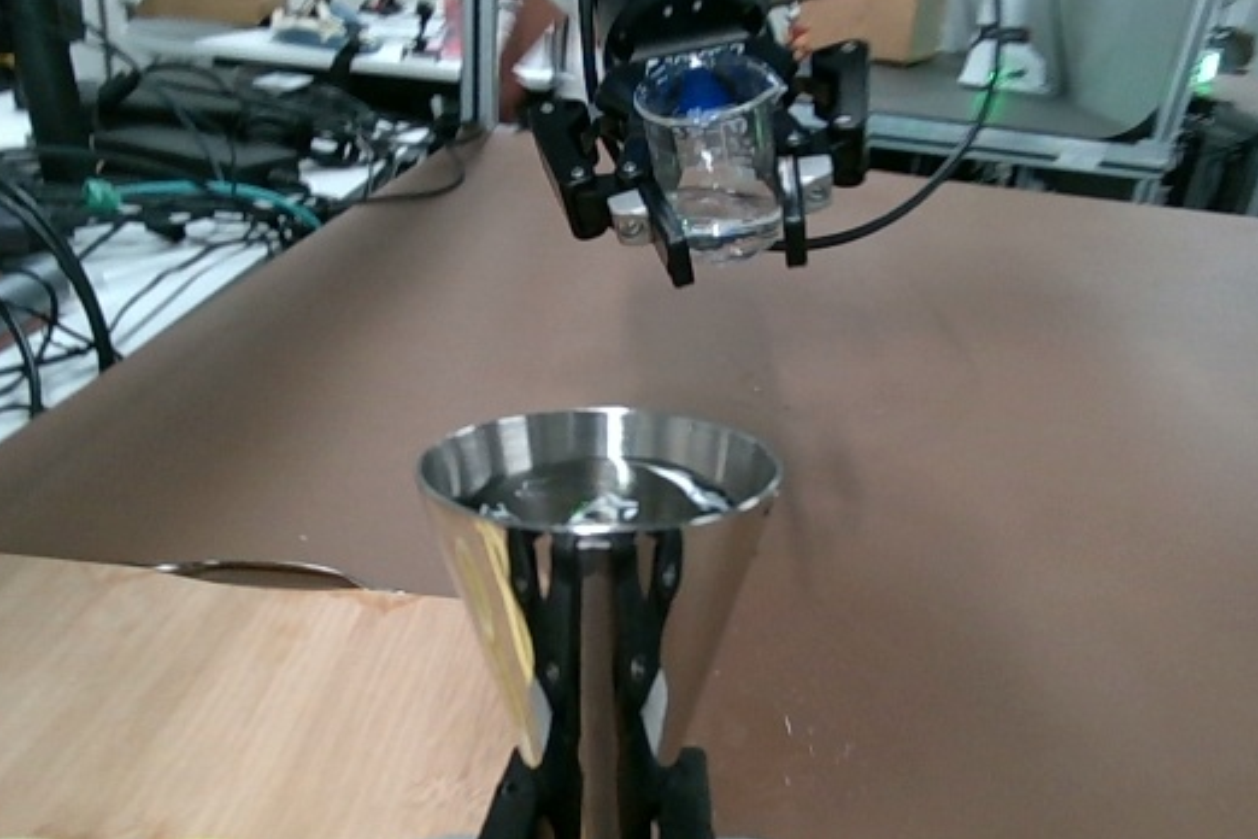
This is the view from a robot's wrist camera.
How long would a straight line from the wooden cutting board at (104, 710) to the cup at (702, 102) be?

28.1 cm

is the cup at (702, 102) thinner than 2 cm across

no

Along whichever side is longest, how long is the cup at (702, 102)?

7.3 cm

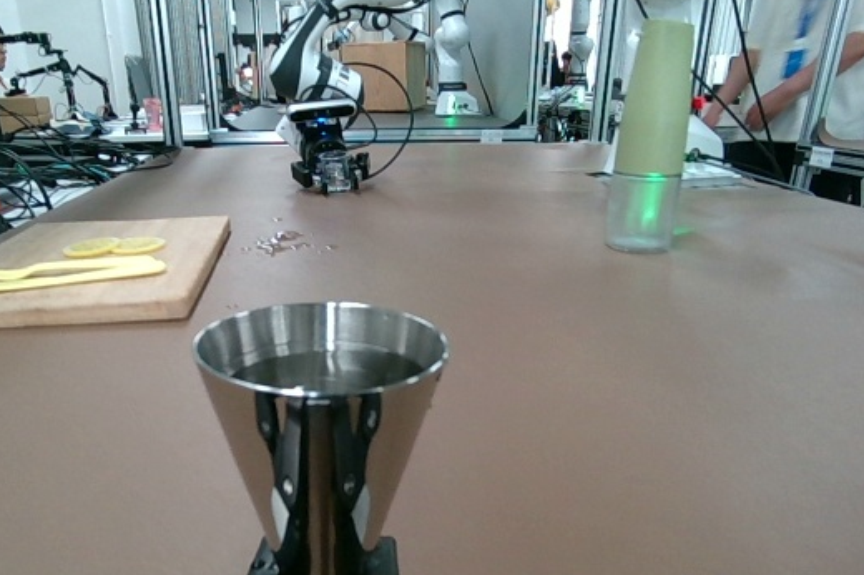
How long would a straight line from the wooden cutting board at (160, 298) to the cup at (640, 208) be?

50.6 cm

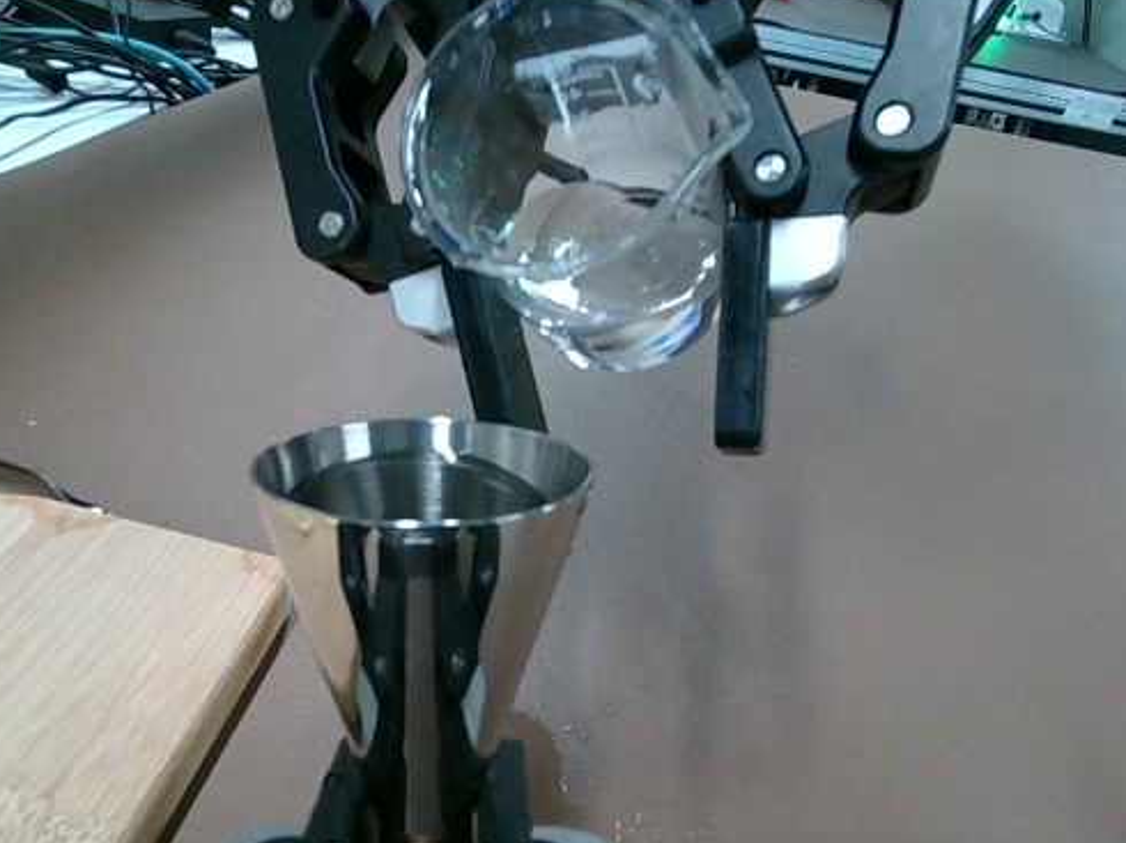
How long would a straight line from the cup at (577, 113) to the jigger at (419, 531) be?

9.2 cm

